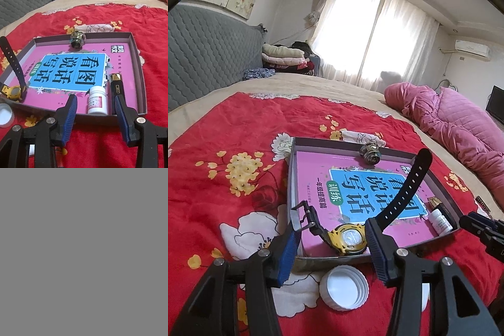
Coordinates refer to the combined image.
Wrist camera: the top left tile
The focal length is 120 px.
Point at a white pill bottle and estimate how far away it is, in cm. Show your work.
Pixel: (98, 100)
Endpoints: (87, 100), (107, 100)
Size in pixels = 107 - 87 = 20 px
Physical size ≈ 2.8 cm
Depth = focal length * physical size / size in pixels = 120 * 2.8 / 20 = 16.8 cm
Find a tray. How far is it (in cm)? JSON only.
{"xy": [140, 69], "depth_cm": 20.2}
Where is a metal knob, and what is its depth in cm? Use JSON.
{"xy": [77, 39], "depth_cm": 29.8}
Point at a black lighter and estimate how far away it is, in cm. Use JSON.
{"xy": [116, 87], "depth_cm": 18.1}
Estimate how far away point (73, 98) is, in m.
0.109
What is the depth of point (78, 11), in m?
0.585
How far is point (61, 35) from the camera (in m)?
0.333
